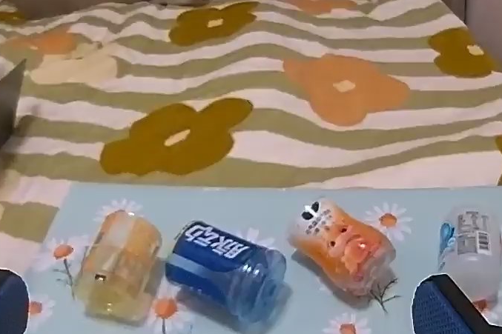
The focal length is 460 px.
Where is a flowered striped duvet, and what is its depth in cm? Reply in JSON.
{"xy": [227, 92], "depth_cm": 97.1}
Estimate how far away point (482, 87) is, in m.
0.943
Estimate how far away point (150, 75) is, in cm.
112.0
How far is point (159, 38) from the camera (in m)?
1.287
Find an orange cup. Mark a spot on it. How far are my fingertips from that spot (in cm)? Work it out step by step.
Where the fingertips would meet: at (222, 263), depth ≈ 13.1 cm
Orange cup: at (342, 247), depth ≈ 36.7 cm
Ahead = object depth − fingertip depth = 36.7 − 13.1 = 23.6 cm
Right of the fingertips ≈ 10.0 cm
Down from the fingertips ≈ 5.2 cm
Total distance = √(ahead² + right² + down²) = √(23.6² + 10.0² + 5.2²) = 26.2 cm
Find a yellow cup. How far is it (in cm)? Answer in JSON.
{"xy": [119, 266], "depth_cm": 36.3}
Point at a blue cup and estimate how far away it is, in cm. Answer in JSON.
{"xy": [227, 277], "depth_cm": 34.8}
